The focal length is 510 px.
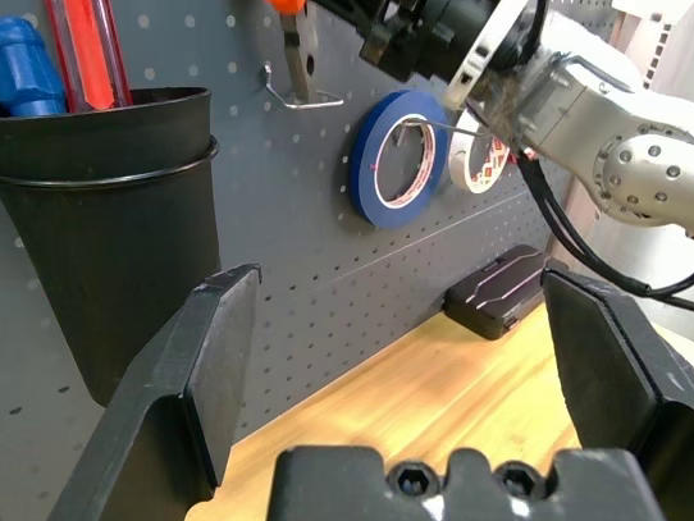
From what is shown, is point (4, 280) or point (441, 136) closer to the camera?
point (4, 280)

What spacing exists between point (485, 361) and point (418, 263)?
5.23 inches

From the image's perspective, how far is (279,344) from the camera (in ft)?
1.387

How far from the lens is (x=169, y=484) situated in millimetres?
84

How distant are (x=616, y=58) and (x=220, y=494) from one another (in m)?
0.390

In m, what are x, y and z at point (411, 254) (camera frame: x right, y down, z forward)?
(0.066, -0.007, 0.516)

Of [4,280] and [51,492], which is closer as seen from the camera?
[4,280]

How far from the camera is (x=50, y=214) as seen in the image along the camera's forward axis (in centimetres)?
17.0

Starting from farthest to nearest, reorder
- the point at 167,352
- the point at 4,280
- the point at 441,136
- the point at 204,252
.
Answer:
the point at 441,136 → the point at 4,280 → the point at 204,252 → the point at 167,352

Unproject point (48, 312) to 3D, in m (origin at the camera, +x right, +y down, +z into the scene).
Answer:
(-0.158, 0.028, 0.274)

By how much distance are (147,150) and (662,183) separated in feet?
0.700

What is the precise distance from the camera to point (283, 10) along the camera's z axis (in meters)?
0.270

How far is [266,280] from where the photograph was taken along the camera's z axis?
38.1 cm

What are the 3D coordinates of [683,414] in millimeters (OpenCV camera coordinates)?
(51, 23, 74)

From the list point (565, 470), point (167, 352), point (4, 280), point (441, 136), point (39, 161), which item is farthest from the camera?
point (441, 136)

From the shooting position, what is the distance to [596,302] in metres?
0.096

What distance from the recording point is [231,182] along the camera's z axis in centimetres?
32.2

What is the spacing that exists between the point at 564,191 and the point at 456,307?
1.087 feet

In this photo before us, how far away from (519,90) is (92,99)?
0.186 m

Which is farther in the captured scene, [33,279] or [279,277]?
[279,277]

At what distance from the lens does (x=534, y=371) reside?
53.9 cm

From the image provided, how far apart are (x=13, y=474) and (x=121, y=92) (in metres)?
0.233

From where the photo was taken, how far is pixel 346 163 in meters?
0.392
